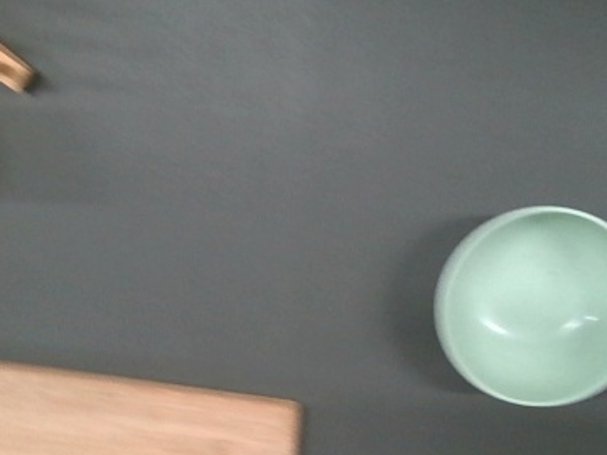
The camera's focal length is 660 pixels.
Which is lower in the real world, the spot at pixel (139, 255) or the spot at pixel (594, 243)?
spot at pixel (139, 255)
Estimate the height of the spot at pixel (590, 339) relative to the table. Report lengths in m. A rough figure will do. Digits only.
0.03
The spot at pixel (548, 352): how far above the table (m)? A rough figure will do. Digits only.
0.02
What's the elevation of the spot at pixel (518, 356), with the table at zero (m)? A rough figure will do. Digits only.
0.02
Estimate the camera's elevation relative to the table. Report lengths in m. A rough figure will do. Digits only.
0.49
